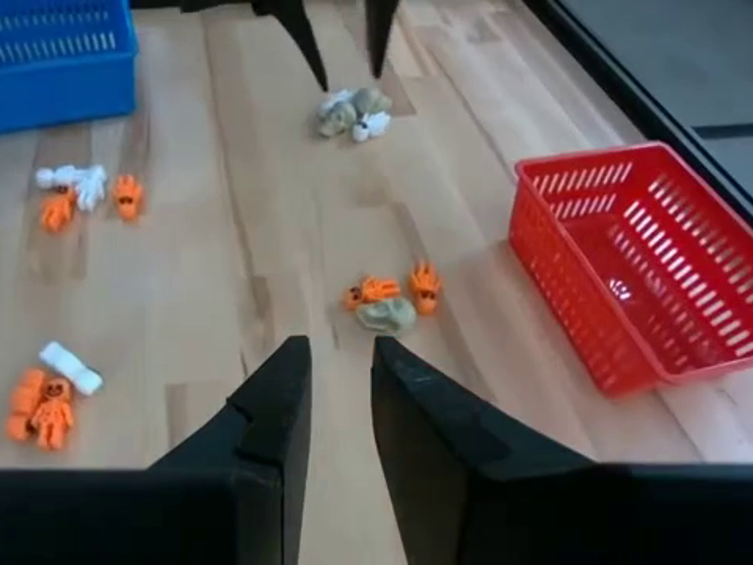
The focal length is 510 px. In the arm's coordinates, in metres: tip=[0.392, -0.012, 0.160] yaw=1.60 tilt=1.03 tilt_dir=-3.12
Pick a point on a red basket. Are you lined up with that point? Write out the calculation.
Red basket: pixel (676, 298)
Going straight down, the gripper lands at: (322, 541)
Error right in the image ≈ 0.227 m
Error up in the image ≈ 0.138 m
Image right, in the arm's axes = (cos(yaw), sin(yaw)) = (cos(1.60), sin(1.60)) = (-0.029, 1.000)
Image up, in the arm's axes = (-sin(yaw), cos(yaw)) = (-1.000, -0.029)
Move = error right * image right + error up * image up = 0.227 * (-0.029, 1.000) + 0.138 * (-1.000, -0.029) = (-0.145, 0.223) m
Target = tip + move = (0.392, -0.012) + (-0.145, 0.223) = (0.247, 0.211) m
Length of the move = sqrt((-0.145)^2 + 0.223^2) = 0.266 m
Lined up (within 0.02 m)? 0.266 >= 0.02, so no
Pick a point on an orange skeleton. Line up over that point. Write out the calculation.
Orange skeleton: pixel (425, 283)
Going straight down, the gripper lands at: (322, 541)
Error right in the image ≈ 0.065 m
Error up in the image ≈ 0.141 m
Image right, in the arm's axes = (cos(yaw), sin(yaw)) = (cos(1.60), sin(1.60)) = (-0.029, 1.000)
Image up, in the arm's axes = (-sin(yaw), cos(yaw)) = (-1.000, -0.029)
Move = error right * image right + error up * image up = 0.065 * (-0.029, 1.000) + 0.141 * (-1.000, -0.029) = (-0.143, 0.061) m
Target = tip + move = (0.392, -0.012) + (-0.143, 0.061) = (0.249, 0.049) m
Length of the move = sqrt((-0.143)^2 + 0.061^2) = 0.155 m
Lined up already (within 0.02 m)? 0.155 >= 0.02, so no
